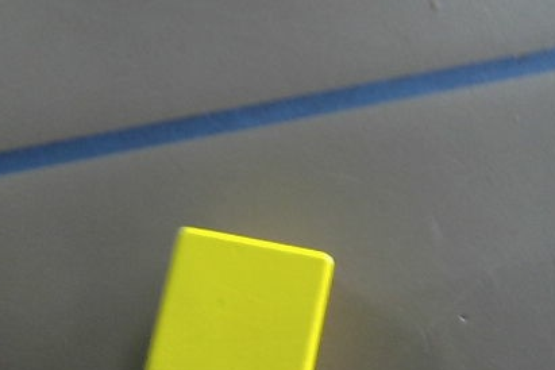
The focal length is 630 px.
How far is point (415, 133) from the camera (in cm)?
25.2
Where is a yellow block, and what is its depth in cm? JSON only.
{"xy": [245, 300], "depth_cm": 19.2}
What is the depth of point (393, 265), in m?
0.245
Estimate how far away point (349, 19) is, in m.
0.258
